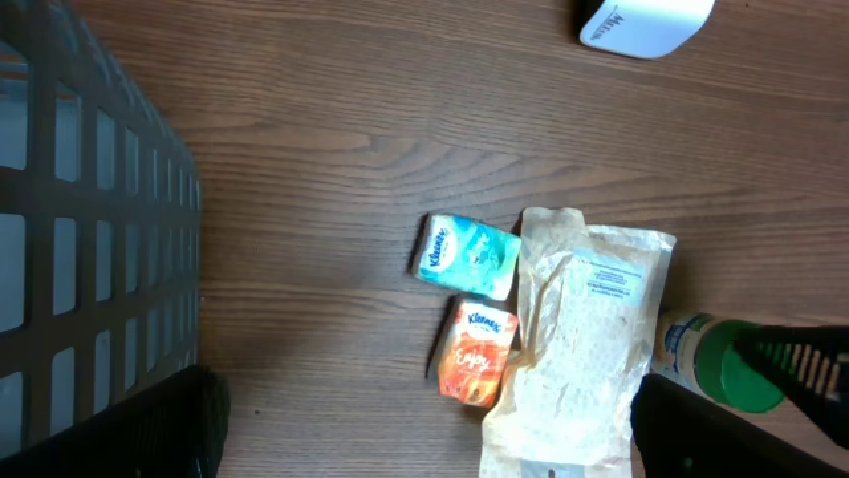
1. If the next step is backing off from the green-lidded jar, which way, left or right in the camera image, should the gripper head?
Left.
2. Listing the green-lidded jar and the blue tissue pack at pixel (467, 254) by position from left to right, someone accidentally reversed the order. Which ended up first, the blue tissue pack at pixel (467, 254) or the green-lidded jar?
The green-lidded jar.
